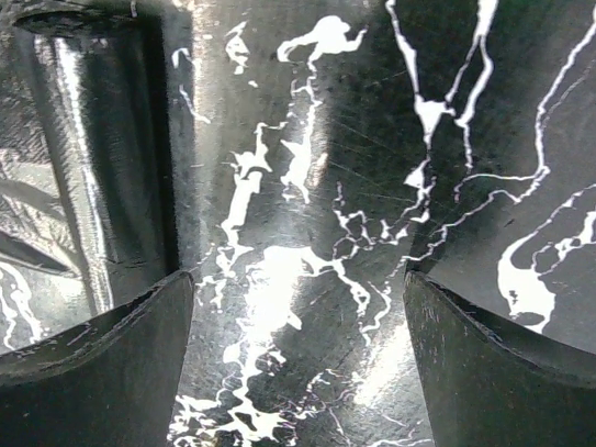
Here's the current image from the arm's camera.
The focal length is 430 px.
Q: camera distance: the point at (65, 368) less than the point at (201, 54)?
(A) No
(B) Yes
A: B
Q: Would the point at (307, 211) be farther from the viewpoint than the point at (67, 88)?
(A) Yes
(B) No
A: A
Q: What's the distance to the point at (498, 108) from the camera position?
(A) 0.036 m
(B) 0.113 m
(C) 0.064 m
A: B
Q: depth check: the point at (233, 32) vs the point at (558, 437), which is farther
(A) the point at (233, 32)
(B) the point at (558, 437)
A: A
